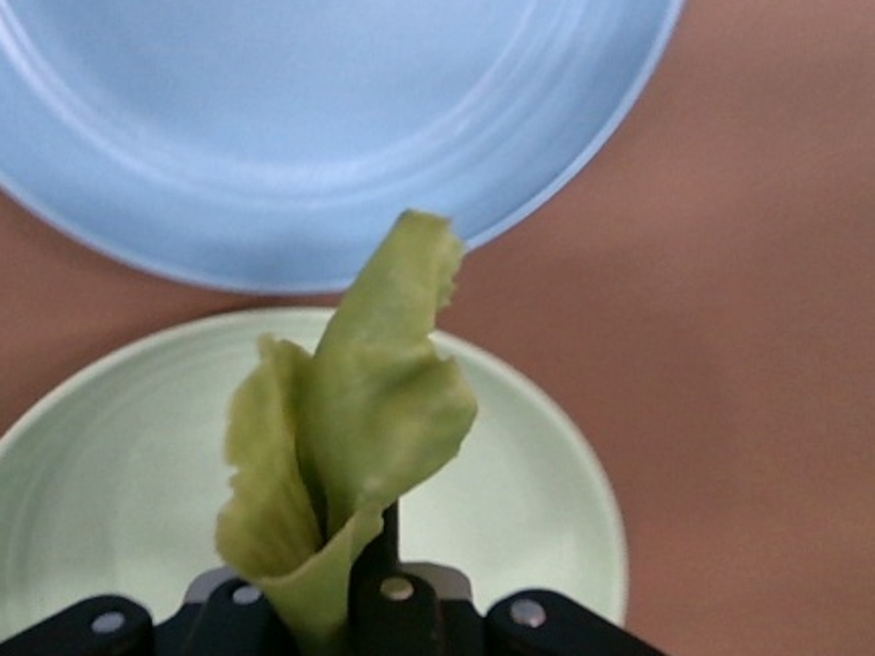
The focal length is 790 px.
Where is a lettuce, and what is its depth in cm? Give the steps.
Location: (344, 425)
Endpoints: (267, 596), (440, 217)
Size in pixels = √((440 - 267)² + (596 - 217)²) = 417 px
Physical size ≈ 6.8 cm
Distance = focal length · physical size / size in pixels = 790 · 6.8 / 417 = 12.9 cm
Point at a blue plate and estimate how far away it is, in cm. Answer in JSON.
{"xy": [240, 1], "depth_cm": 19.9}
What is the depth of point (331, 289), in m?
0.201
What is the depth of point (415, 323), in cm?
13.4
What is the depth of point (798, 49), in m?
0.228
